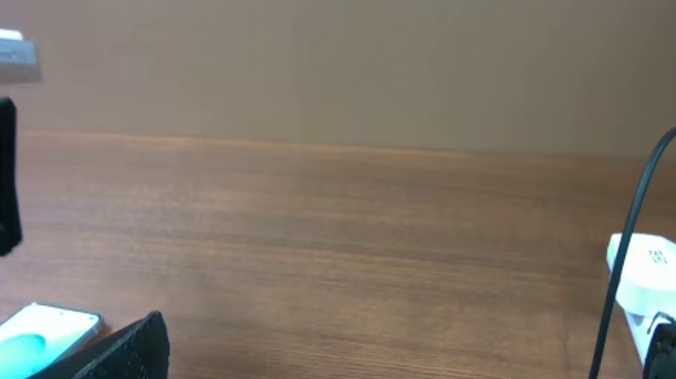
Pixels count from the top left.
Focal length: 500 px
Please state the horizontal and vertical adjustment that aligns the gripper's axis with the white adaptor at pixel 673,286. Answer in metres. 0.170 meters to the right, then 0.133 meters down
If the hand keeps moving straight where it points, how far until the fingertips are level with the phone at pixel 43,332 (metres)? 0.185 meters
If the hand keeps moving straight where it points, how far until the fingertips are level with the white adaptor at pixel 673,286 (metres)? 0.186 meters
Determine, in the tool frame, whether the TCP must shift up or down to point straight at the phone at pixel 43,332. down
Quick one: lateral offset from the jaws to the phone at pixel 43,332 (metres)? 0.252 meters to the left
